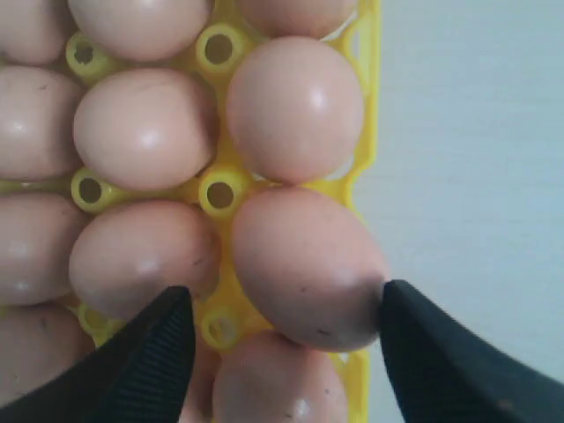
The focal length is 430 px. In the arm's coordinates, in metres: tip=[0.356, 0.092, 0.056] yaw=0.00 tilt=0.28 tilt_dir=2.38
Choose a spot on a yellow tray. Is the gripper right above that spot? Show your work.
Yellow tray: pixel (226, 317)
Where the gripper would land: (286, 316)
Offset right in the image ≈ -0.025 m
Offset up in the image ≈ -0.014 m
Image right, in the arm's axes = (cos(yaw), sin(yaw)) = (cos(0.00), sin(0.00)) = (1.000, 0.000)
Image up, in the arm's axes = (-sin(yaw), cos(yaw)) = (0.000, 1.000)
Move = offset right · image right + offset up · image up = -0.025 · (1.000, 0.000) + (-0.014) · (0.000, 1.000) = (-0.025, -0.014) m
New position = tip + move = (0.356, 0.092) + (-0.025, -0.014) = (0.331, 0.078) m
Length of the move = √((-0.025)² + (-0.014)²) = 0.029 m
Lined up (within 0.02 m)? 0.029 ≥ 0.02, so no
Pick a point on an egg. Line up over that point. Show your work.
Egg: pixel (296, 103)
Where the gripper would land: (286, 316)
Offset right in the image ≈ 0.000 m
Offset up in the image ≈ 0.059 m
Image right, in the arm's axes = (cos(yaw), sin(yaw)) = (cos(0.00), sin(0.00)) = (1.000, 0.000)
Image up, in the arm's axes = (-sin(yaw), cos(yaw)) = (0.000, 1.000)
Move = offset right · image right + offset up · image up = 0.000 · (1.000, 0.000) + 0.059 · (0.000, 1.000) = (0.000, 0.059) m
New position = tip + move = (0.356, 0.092) + (0.000, 0.059) = (0.356, 0.151) m
Length of the move = √(0.000² + 0.059²) = 0.059 m
Already lined up (within 0.02 m)? 0.059 ≥ 0.02, so no
